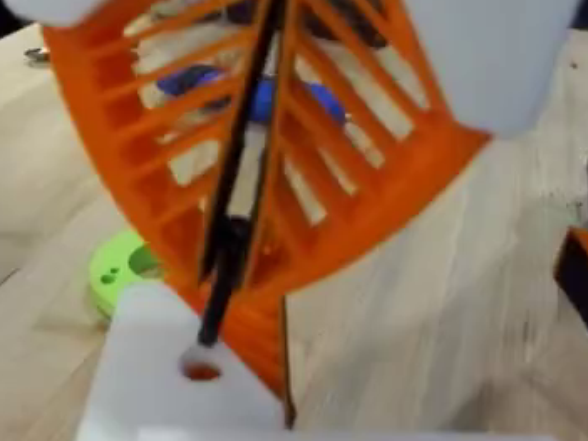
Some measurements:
what is distance of the spot at pixel (10, 297) to the camera
No need to be exact.
approximately 395 millimeters
How far away does the white plastic holder block at (159, 408) sit from the point where this was shot? No need to be exact.
approximately 101 millimeters
Depth comparison between the spot at pixel (518, 316) and the spot at pixel (500, 409): which is farther?
the spot at pixel (518, 316)
How far back from the lens is the spot at pixel (218, 252)? No need to be exact.
approximately 141 millimeters
The spot at pixel (451, 361) or the spot at pixel (22, 200), farther from camera?
the spot at pixel (22, 200)
